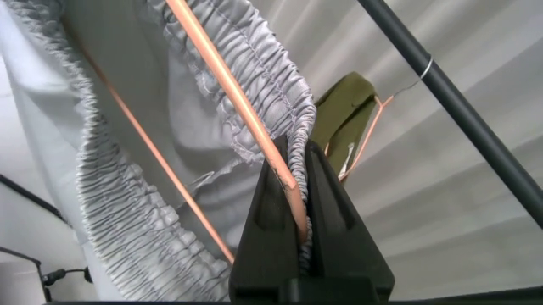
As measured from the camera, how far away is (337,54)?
1177mm

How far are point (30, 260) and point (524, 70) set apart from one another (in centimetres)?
140.4

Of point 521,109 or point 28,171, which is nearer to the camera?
point 521,109

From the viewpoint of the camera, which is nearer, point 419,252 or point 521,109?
point 521,109

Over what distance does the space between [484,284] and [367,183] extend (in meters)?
0.499

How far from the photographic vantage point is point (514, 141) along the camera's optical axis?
29.54 inches

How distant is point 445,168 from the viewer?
890mm

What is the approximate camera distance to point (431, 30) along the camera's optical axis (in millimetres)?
864

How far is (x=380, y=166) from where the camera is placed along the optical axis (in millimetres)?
1091

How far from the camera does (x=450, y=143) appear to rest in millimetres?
875

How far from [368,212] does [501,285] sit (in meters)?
0.468

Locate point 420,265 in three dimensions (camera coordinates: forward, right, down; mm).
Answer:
(1051, 580, 439)

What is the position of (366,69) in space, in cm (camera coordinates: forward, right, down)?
(106.6, 37.3, -32.3)

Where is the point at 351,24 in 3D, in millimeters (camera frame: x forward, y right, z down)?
(1097, 327, -510)

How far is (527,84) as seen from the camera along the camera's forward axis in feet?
2.360

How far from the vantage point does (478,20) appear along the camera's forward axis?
2.566 feet

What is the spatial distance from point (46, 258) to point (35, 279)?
0.261 m

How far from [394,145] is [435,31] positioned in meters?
0.398

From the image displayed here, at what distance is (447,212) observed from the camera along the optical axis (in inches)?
36.13

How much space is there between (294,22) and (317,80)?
29.1cm

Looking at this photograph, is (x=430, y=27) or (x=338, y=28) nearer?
(x=430, y=27)
